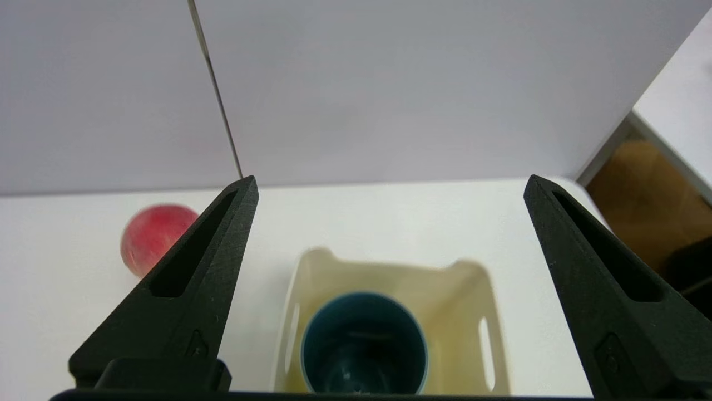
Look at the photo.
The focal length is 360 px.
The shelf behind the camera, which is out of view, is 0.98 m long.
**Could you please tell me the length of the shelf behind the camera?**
0.98 m

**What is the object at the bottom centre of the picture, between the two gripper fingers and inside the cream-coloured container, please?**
A dark teal cup

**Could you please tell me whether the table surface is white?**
Yes, it is.

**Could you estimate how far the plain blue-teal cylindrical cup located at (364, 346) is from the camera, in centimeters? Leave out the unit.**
27.4

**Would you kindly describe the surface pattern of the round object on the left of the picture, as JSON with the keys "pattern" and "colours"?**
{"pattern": "mottled", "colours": ["red", "pink"]}

